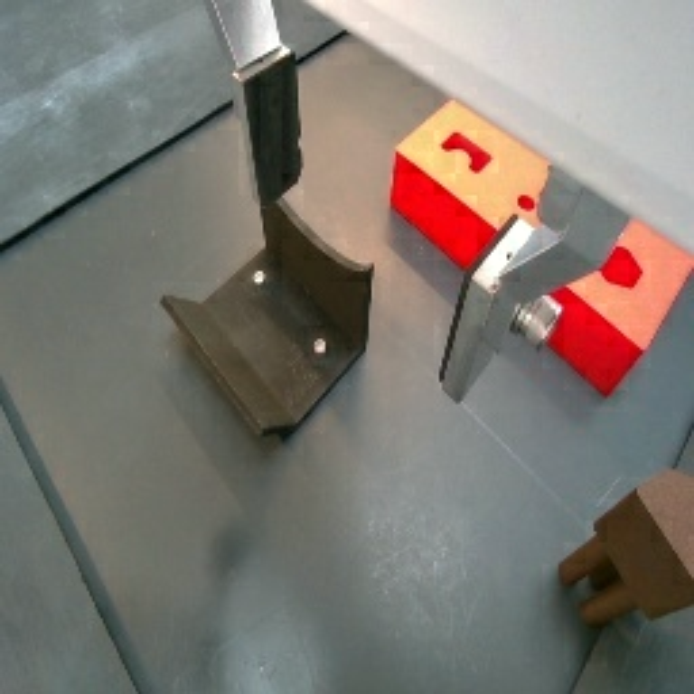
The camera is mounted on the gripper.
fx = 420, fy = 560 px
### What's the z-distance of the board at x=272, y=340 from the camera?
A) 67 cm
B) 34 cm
B

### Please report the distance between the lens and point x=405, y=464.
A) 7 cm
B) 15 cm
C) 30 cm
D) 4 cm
C

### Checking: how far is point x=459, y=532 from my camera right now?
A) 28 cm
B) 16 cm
A

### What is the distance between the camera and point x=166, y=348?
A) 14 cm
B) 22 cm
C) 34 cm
C

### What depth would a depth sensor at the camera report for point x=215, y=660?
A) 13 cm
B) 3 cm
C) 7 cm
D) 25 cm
D

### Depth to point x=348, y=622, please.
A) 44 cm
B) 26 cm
B

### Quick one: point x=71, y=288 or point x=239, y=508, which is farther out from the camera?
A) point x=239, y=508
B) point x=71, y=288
B

